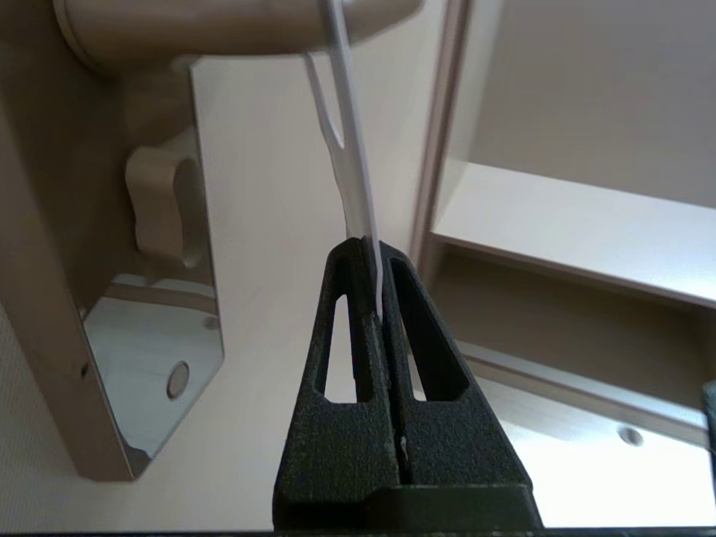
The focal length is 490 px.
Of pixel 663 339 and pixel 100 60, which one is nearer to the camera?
pixel 100 60

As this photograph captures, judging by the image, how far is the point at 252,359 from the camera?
12.76 inches

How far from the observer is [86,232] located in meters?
0.13

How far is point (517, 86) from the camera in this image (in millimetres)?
1255

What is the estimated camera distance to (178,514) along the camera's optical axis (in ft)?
0.87

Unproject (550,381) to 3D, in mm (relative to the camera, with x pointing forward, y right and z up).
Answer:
(1289, 495, -293)

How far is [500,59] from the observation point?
123.3 centimetres

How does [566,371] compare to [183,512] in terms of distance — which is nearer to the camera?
[183,512]

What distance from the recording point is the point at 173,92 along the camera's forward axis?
150 mm

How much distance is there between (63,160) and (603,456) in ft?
4.26

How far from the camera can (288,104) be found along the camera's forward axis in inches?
11.69

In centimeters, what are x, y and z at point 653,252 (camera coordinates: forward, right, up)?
(114.9, 66.9, 3.6)

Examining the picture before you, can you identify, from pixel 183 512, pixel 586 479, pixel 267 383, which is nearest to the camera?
pixel 183 512

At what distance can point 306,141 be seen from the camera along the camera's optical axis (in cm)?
33.7

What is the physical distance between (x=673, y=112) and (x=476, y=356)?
2.457ft

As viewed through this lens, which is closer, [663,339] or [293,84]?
[293,84]

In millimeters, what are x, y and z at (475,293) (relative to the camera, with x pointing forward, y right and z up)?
(1520, 355, -76)

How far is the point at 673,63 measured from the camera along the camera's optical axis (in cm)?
113.4

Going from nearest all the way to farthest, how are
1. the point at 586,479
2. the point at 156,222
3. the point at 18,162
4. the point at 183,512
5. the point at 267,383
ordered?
the point at 18,162 < the point at 156,222 < the point at 183,512 < the point at 267,383 < the point at 586,479

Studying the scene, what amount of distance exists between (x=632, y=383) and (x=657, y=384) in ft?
0.22

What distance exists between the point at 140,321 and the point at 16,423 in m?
0.05

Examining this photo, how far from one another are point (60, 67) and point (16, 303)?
6.4 centimetres

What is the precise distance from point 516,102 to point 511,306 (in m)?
0.58
